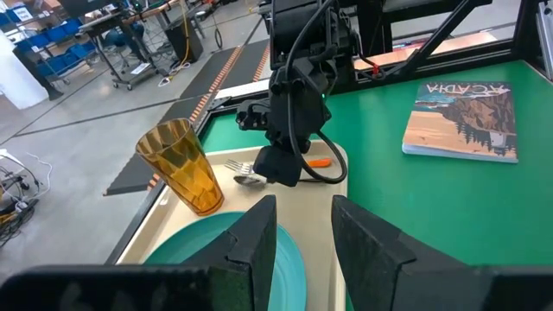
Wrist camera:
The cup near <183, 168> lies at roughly 442 mm from the camera.
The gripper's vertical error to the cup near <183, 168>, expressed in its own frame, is 110 mm down.
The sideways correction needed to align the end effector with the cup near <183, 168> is 162 mm to the left.
